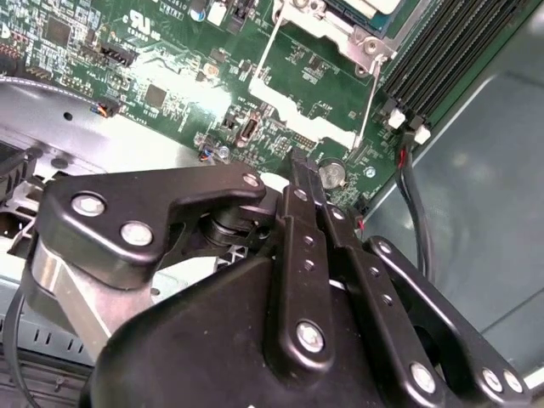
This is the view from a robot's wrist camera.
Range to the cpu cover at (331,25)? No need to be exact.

About 18 centimetres.

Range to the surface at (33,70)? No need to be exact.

About 19 centimetres.

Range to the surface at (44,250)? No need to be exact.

About 7 centimetres.

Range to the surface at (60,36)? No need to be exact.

About 18 centimetres.

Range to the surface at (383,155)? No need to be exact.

About 23 centimetres.

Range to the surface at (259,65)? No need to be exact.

About 19 centimetres.

